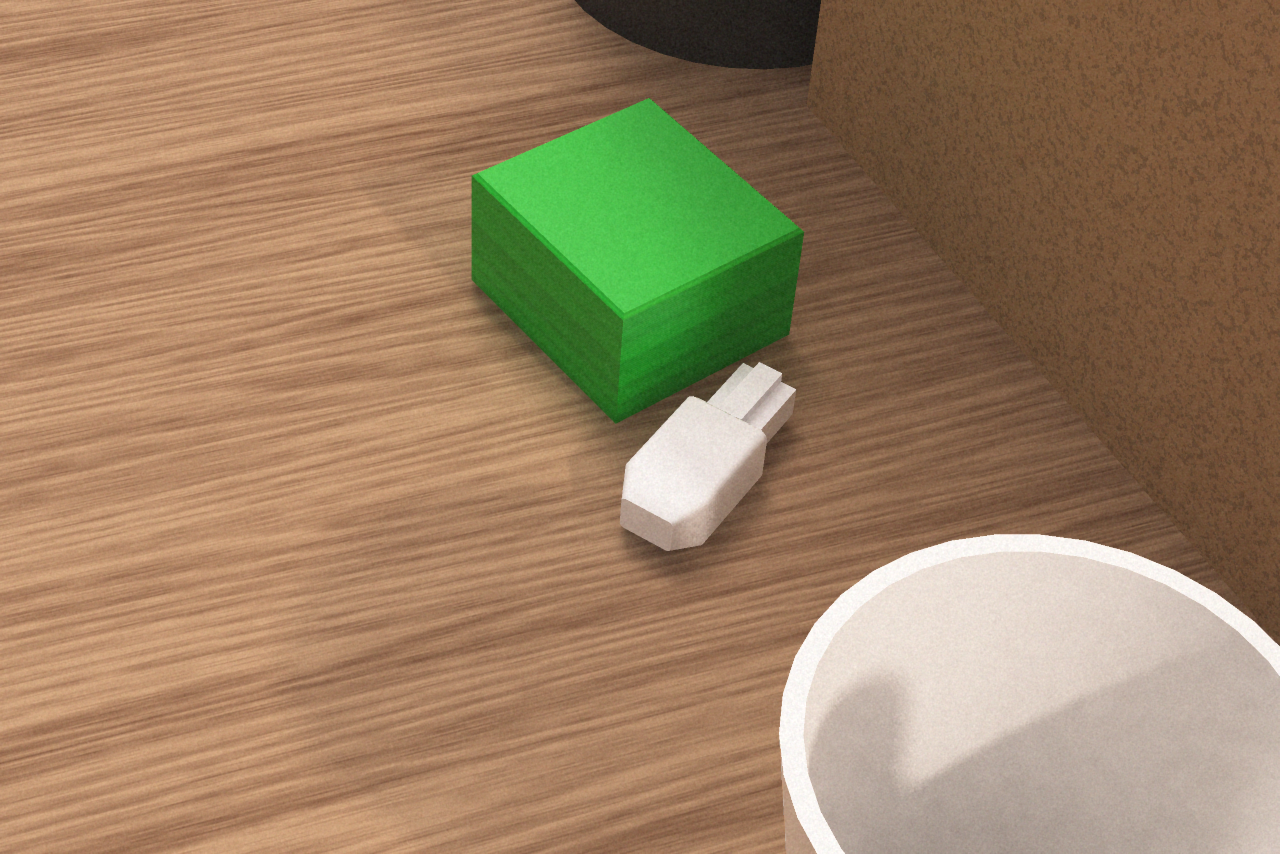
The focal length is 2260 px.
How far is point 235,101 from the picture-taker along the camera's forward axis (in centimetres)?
47.9

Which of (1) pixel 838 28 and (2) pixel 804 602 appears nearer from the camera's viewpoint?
(2) pixel 804 602

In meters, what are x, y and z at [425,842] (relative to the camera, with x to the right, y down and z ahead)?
(-0.034, 0.066, 0.356)

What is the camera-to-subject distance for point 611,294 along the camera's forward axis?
0.40m

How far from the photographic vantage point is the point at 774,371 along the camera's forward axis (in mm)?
417

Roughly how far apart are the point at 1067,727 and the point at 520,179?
0.16m

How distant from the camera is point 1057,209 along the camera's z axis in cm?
41.4

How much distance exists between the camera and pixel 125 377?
422 millimetres

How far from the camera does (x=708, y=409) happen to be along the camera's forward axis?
0.41 m

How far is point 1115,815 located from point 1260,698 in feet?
0.13

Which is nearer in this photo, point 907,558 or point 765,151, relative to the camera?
point 907,558

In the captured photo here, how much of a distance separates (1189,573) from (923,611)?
11.6 centimetres

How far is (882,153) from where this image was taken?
466 millimetres

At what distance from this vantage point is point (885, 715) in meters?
0.31

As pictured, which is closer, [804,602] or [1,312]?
[804,602]

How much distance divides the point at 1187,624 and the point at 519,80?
0.776 ft

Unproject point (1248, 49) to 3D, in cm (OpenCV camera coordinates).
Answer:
(9.5, -5.9, 35.2)
